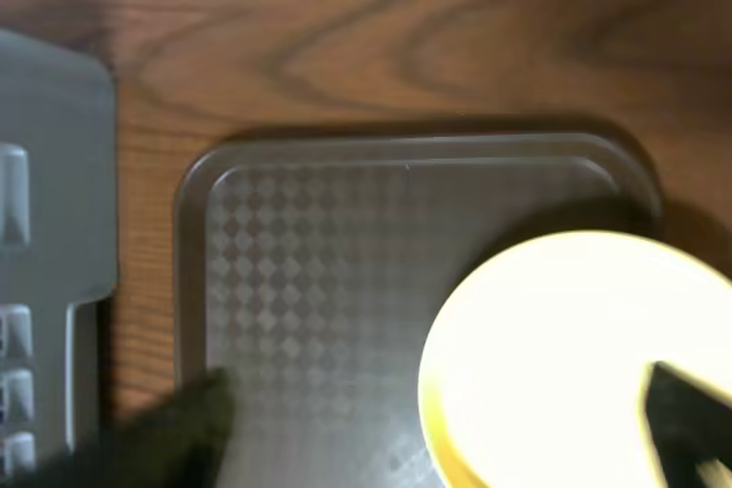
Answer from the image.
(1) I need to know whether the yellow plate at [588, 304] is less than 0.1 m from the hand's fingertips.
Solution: no
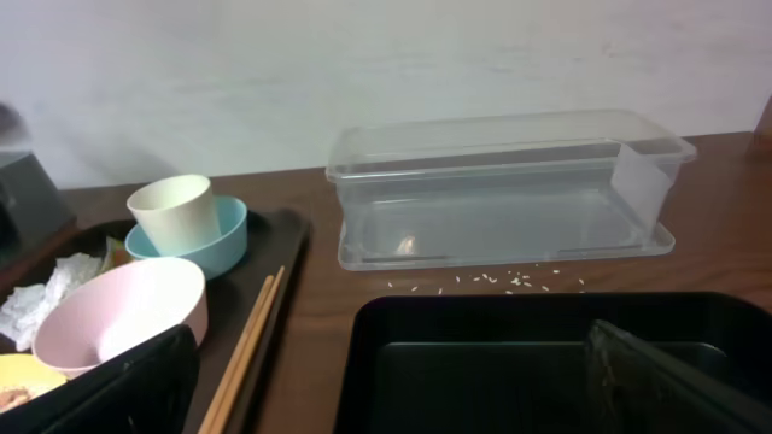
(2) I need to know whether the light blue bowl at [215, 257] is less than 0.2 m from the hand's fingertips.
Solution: no
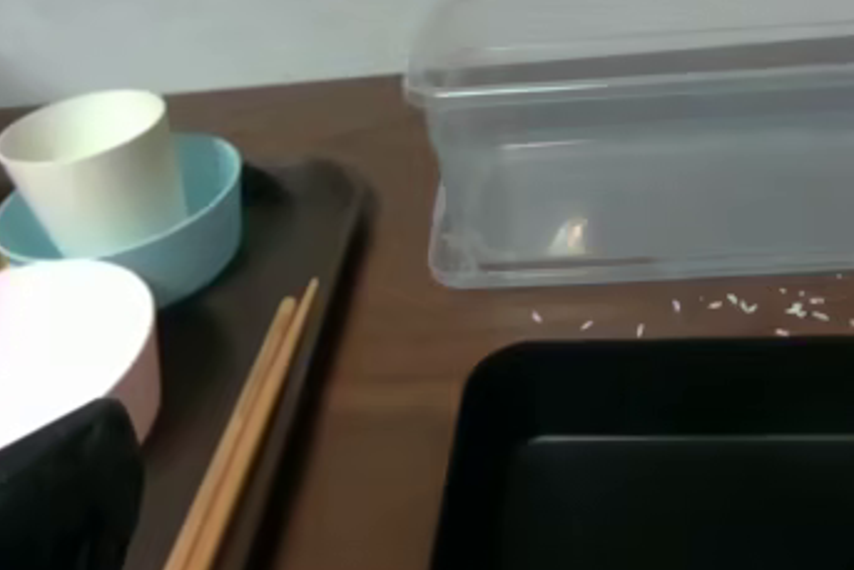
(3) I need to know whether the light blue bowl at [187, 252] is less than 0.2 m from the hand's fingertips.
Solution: no
